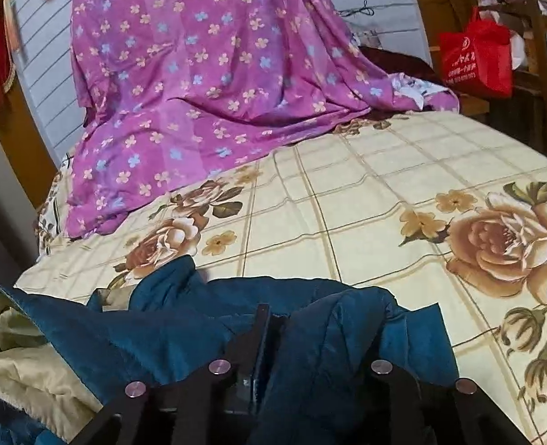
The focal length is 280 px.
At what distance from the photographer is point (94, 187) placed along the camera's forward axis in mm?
714

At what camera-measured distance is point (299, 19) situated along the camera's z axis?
69.8cm

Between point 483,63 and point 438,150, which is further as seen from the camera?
point 483,63

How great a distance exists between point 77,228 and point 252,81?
0.722 m

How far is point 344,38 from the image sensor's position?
70.4 centimetres

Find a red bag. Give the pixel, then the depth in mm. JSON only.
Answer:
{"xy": [477, 57], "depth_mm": 632}

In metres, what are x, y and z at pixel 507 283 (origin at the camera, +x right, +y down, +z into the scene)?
(0.208, 0.050, 0.181)

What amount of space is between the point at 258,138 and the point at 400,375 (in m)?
0.856

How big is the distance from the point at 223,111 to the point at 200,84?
0.415 feet

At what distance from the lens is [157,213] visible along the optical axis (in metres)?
0.601

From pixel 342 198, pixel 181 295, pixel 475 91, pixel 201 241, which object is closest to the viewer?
pixel 181 295

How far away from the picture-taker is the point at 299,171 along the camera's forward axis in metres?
0.516

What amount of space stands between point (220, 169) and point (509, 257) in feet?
2.413

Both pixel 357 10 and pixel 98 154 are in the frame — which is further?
pixel 357 10

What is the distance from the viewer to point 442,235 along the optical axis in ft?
0.855

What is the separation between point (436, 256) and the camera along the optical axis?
0.780ft

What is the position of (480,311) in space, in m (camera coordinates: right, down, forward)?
(0.167, 0.070, 0.174)

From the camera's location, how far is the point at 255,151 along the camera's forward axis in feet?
2.724
